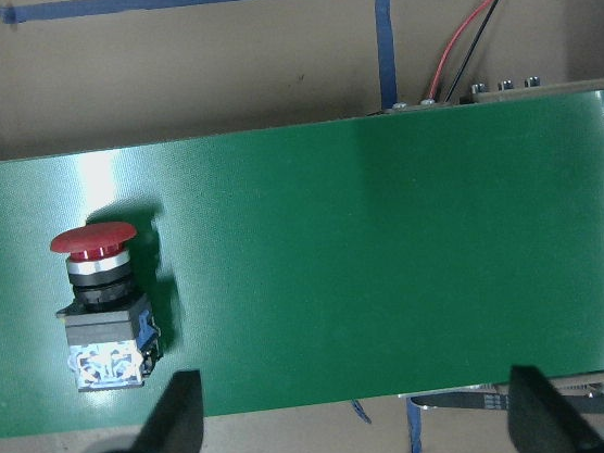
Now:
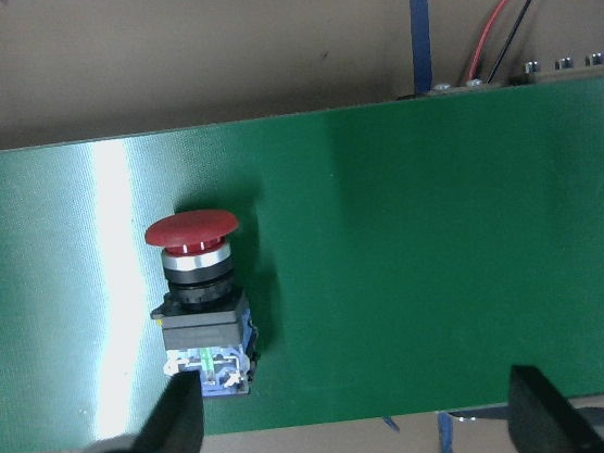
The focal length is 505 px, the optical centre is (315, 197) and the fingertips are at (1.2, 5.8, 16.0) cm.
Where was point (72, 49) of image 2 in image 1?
[74, 71]
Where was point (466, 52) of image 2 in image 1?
[428, 74]
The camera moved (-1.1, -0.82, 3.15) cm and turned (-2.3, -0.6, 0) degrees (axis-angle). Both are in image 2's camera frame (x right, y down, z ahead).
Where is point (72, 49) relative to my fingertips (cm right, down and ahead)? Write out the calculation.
Match in image 1: (74, 71)
Lens distortion: small
Corrected for the turn = (74, 71) rotated by (2.3, 0.6, 0) degrees = (78, 50)
Shift in x = 78 - 72 = 6 px, too small to triangulate
Estimated depth ≈ 29.0 cm
Right of the camera = (x - centre x) · depth / focal length = (72 - 315) · 29.0 / 505 = -14.0 cm
Down from the camera = (y - centre y) · depth / focal length = (49 - 197) · 29.0 / 505 = -8.5 cm
Offset = (right, down, depth) - fingertips = (-14.0, -8.5, 29.0) - (1.2, 5.8, 16.0) = (-15.2, -14.3, 13.0) cm
Between the fingers? no
